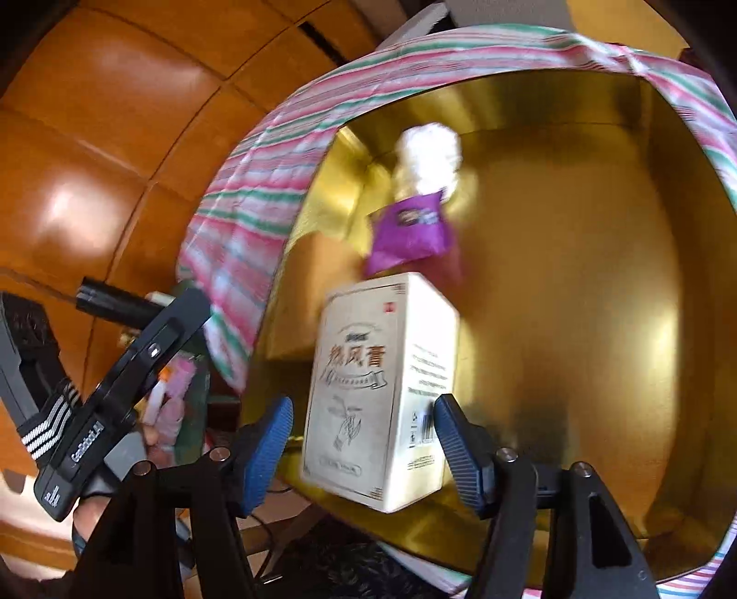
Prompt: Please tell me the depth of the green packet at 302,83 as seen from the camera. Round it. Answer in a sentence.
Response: I can't answer that: there isn't a green packet in the photo.

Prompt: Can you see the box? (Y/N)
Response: Y

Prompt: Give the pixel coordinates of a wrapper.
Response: 410,233

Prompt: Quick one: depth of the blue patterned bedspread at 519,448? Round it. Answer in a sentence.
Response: I don't see any blue patterned bedspread in this image.

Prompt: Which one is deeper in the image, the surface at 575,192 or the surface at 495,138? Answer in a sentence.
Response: The surface at 495,138 lies farther out.

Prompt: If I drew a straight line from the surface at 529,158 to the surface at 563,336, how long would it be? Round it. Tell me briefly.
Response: Around 13 centimetres, point to point.

